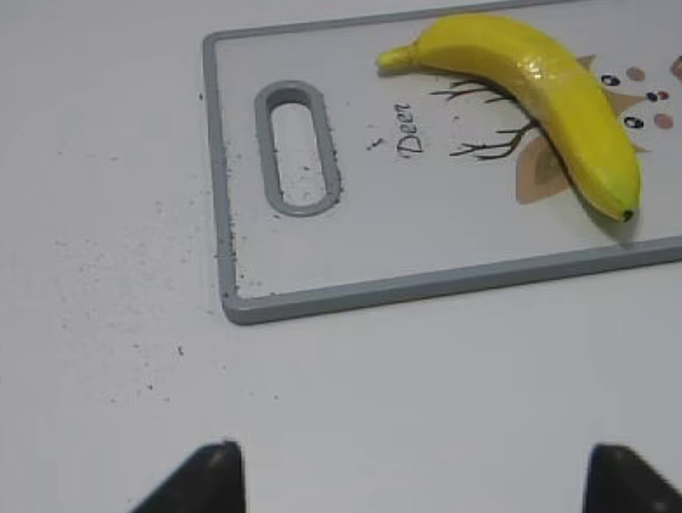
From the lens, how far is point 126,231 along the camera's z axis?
462 millimetres

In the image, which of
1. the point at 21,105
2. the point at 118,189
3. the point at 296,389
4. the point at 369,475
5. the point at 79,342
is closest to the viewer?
the point at 369,475

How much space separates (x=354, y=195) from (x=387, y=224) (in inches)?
1.12

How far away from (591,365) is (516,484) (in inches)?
2.74

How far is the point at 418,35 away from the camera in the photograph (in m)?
0.544

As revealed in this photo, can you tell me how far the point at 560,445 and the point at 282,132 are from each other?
0.243 meters

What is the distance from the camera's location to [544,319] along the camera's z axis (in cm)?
40.2

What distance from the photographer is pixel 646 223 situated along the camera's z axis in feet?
1.409

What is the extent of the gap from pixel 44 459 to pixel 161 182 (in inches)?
6.59

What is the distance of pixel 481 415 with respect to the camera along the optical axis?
37.2 cm

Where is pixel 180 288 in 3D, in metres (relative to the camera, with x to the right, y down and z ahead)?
(-0.079, 0.016, 0.434)

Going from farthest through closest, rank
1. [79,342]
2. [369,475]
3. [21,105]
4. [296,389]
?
[21,105] > [79,342] > [296,389] > [369,475]

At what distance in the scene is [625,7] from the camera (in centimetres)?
54.6

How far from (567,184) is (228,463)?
0.372 m

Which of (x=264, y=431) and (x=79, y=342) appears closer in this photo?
(x=264, y=431)

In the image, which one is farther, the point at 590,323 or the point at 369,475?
the point at 590,323

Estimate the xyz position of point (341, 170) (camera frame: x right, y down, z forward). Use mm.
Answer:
(1, -47, 473)

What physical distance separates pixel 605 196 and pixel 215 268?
7.79 inches

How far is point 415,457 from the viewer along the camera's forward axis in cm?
36.2

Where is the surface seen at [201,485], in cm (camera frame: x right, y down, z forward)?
(-1.6, 2.7, 10.2)

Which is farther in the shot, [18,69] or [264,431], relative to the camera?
[18,69]

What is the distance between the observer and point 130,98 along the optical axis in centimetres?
53.2

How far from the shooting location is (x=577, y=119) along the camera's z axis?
0.439 m
